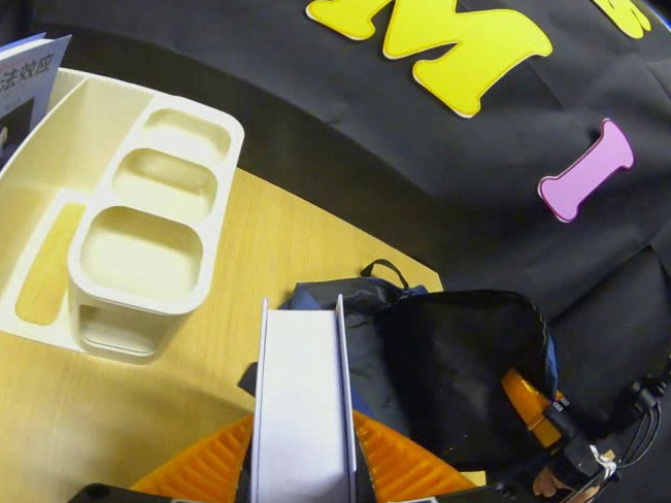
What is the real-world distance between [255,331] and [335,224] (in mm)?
341

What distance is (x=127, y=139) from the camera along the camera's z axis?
0.224 m

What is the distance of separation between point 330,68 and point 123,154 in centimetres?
37.7

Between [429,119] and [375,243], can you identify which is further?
[375,243]

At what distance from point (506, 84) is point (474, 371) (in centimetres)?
53.8

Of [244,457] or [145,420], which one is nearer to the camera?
[244,457]

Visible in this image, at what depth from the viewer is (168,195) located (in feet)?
0.788

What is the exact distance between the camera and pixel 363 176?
1.982 feet

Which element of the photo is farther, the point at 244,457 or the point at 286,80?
the point at 286,80

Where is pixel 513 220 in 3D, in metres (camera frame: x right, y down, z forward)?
(0.395, -0.087, 0.644)

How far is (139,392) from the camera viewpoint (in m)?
0.236

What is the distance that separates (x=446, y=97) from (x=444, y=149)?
116mm

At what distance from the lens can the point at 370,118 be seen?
1.707ft

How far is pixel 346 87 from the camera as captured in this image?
476 mm

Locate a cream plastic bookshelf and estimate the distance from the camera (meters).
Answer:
(55, 207), 0.286 meters

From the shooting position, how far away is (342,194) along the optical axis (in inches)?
25.08

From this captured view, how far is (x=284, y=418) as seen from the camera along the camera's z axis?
0.107 metres

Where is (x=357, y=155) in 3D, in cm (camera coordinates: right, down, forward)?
(4.2, -19.9, 56.9)
